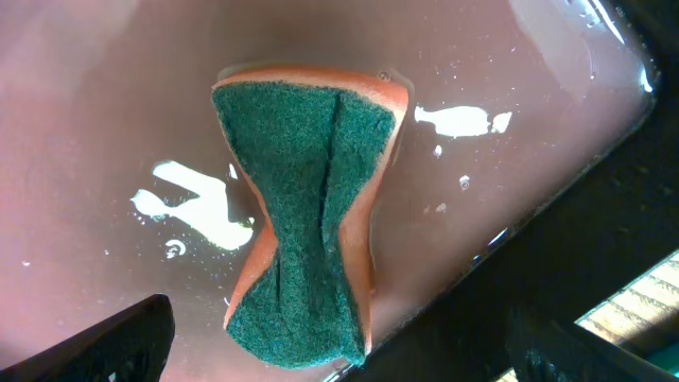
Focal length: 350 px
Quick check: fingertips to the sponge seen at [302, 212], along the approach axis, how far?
Approximately 1.5 cm.
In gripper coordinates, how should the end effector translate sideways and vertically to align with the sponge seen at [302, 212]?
You'd move 1.0 cm left and 2.4 cm up.
